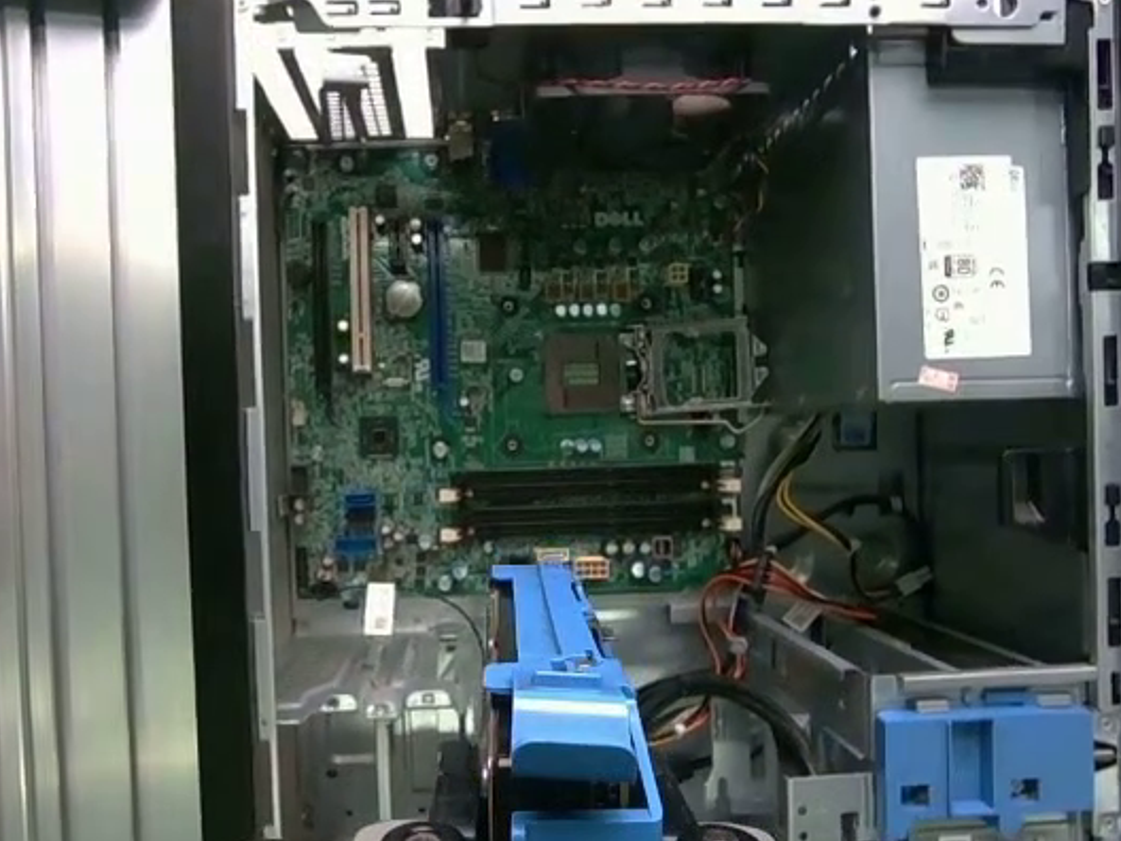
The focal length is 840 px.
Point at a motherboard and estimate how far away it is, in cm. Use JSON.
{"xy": [525, 372], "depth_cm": 46.2}
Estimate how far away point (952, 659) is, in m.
0.36
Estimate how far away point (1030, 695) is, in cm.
32.3
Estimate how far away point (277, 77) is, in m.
0.37
